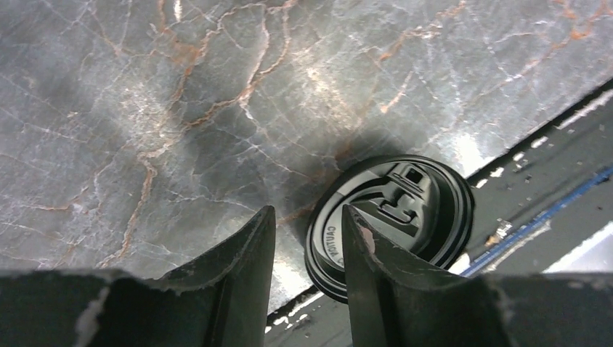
Compare the depth of the spot at pixel [547, 170] and the spot at pixel [373, 121]. Which is farther? Use a full sentence.
Between the spot at pixel [547, 170] and the spot at pixel [373, 121], the object deeper in the scene is the spot at pixel [547, 170].
What's the as-the-crow-flies distance from the spot at pixel [292, 330] to the spot at pixel [534, 226] (cm)? Use a full sentence.
Between the spot at pixel [292, 330] and the spot at pixel [534, 226], the distance is 18.2 centimetres.
Work out how far the spot at pixel [292, 330] is from the camera's viewpoint. Answer in cm. Use a full sentence.
The camera is separated from the spot at pixel [292, 330] by 19.0 centimetres.
Distance of the spot at pixel [158, 22] from the lens (cm)? Use a full sentence.
The camera's distance to the spot at pixel [158, 22] comes out to 11.6 centimetres.
